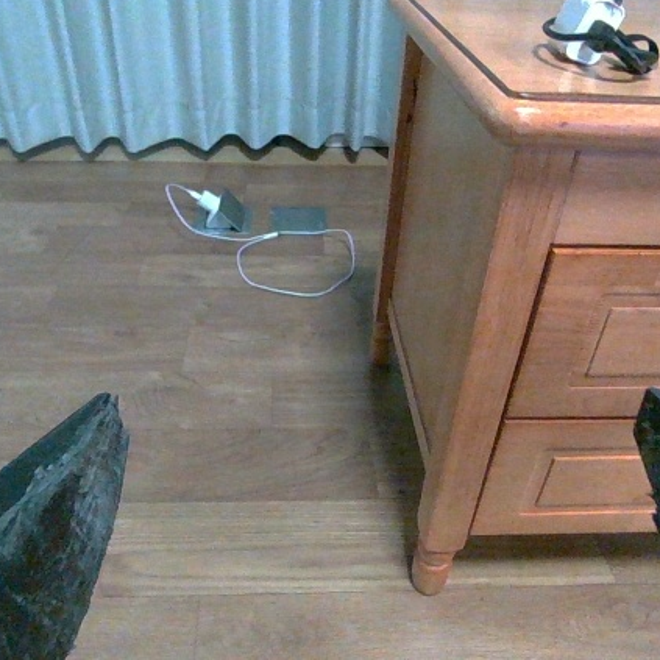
[request] which way to nudge the arm for the charger near <587, 25>, left or right
[reply] right
[request] Looking at the wrist feed, should the fingers be moved up or down to point at the charger near <587, 25>?
[reply] up
[request] The charger near <587, 25> — how far ahead of the fingertips along the approach axis? (Unit: cm)
[reply] 33.1
